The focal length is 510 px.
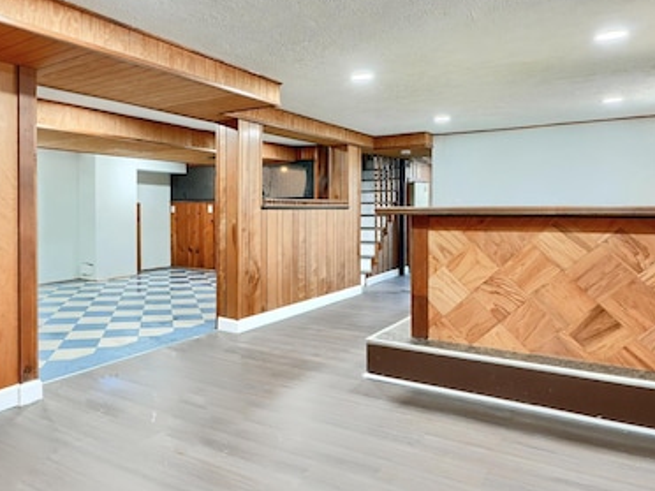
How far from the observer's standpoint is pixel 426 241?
360 cm

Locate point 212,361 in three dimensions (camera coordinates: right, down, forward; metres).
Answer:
(-0.94, 0.91, 3.98)

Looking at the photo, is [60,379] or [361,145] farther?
[361,145]

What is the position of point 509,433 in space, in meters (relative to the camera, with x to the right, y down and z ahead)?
(0.92, 0.98, 2.96)

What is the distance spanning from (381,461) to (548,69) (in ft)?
10.8

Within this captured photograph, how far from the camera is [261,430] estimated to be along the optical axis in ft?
9.19

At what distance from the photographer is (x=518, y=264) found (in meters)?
3.37

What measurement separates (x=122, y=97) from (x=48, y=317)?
302 cm

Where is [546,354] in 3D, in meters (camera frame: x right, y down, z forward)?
(1.26, 0.63, 3.35)

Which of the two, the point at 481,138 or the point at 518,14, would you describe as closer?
the point at 518,14

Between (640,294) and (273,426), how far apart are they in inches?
84.1

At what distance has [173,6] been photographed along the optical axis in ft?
8.31

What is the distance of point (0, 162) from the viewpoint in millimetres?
2693

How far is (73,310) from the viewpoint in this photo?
19.0 ft

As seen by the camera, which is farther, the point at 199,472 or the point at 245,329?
the point at 245,329

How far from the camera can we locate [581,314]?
326cm

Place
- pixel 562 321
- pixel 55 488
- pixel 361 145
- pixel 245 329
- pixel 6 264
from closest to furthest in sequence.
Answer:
pixel 55 488 → pixel 6 264 → pixel 562 321 → pixel 245 329 → pixel 361 145

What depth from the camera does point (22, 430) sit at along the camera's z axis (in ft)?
8.44

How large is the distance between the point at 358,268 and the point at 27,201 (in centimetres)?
513

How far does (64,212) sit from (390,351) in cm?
676

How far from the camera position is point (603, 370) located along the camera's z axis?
3167 millimetres

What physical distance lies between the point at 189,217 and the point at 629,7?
26.7 feet

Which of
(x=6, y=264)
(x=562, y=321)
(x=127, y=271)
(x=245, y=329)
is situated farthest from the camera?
(x=127, y=271)
